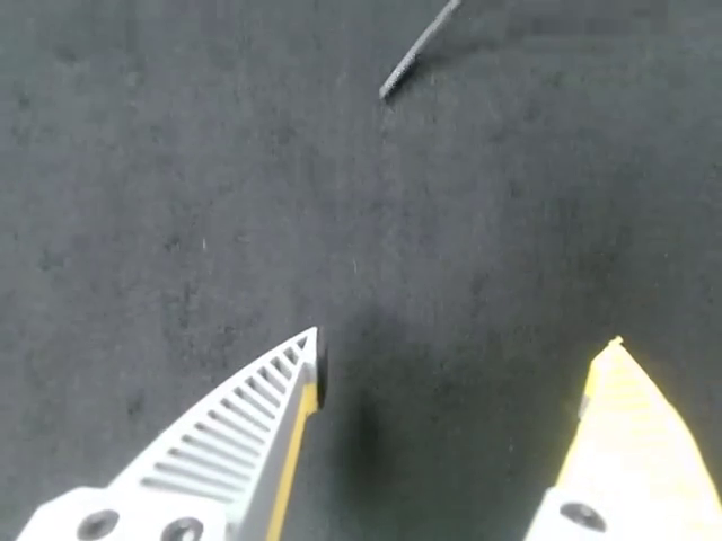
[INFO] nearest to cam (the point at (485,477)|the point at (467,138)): The point at (485,477).
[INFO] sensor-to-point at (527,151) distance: 17 centimeters.
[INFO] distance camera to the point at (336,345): 15 centimeters.
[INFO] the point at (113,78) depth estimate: 17 centimeters.
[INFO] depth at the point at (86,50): 17 centimeters.
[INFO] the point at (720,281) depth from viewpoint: 16 centimeters.
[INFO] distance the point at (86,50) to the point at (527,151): 15 centimeters.
